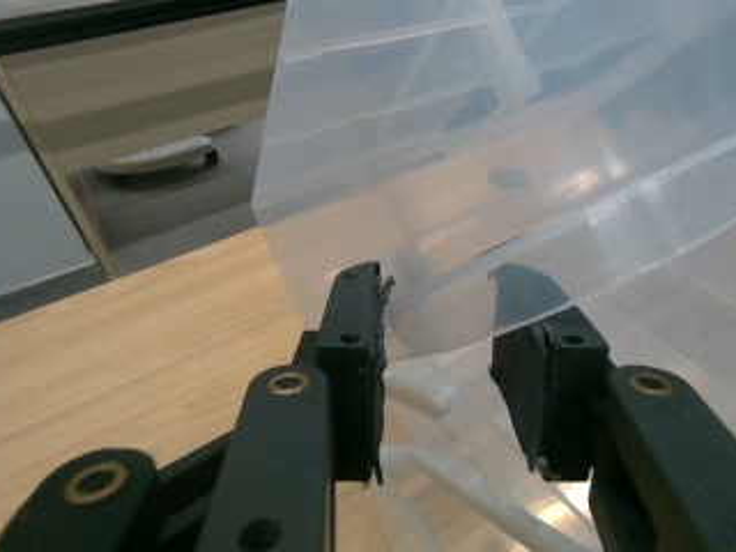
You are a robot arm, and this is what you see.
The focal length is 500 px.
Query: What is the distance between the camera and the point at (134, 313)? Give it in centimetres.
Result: 43.3
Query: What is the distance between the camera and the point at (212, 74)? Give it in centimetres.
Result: 133.4
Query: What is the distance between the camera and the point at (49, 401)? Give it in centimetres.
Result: 36.9
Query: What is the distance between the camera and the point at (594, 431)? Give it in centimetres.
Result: 7.6
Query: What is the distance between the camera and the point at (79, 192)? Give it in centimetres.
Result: 147.1
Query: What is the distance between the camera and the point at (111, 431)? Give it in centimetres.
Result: 34.5
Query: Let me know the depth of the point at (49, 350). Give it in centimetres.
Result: 40.8
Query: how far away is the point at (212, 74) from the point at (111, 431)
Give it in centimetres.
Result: 120.0
